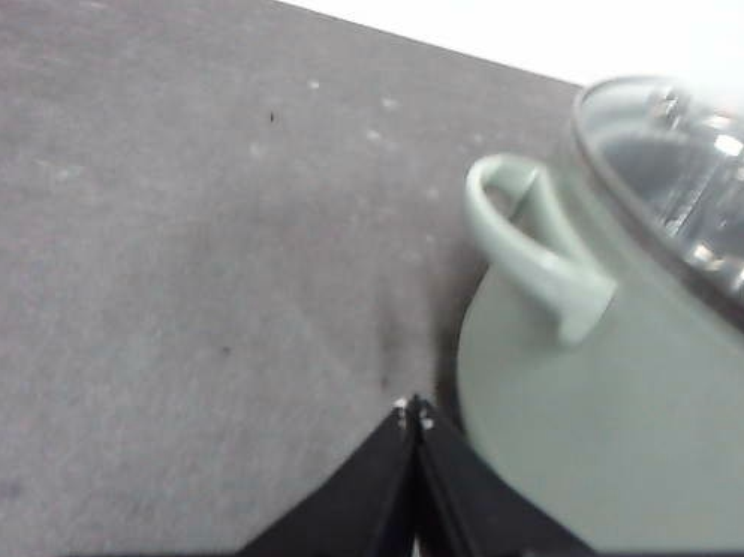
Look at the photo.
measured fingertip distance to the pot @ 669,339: 10 cm
